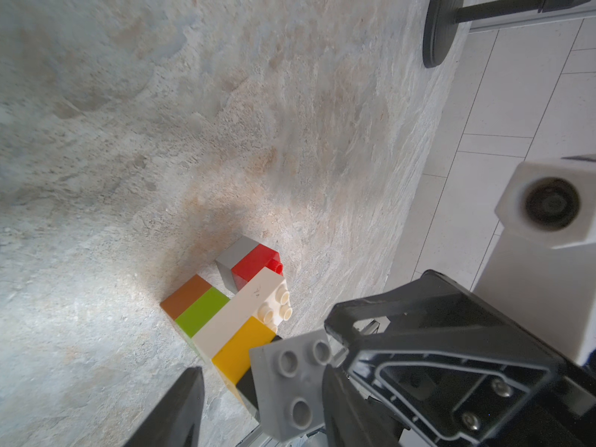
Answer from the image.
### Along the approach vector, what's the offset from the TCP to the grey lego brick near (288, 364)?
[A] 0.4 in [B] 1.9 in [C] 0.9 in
[A] 0.4 in

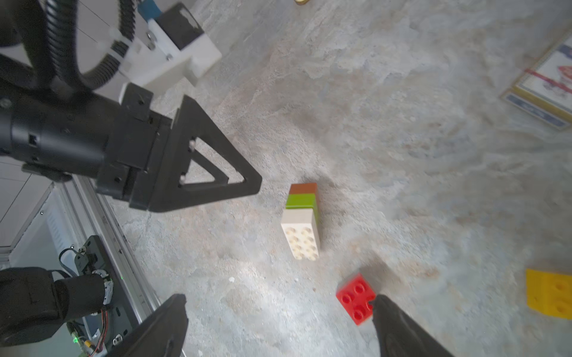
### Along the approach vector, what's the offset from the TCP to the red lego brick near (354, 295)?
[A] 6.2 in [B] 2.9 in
[B] 2.9 in

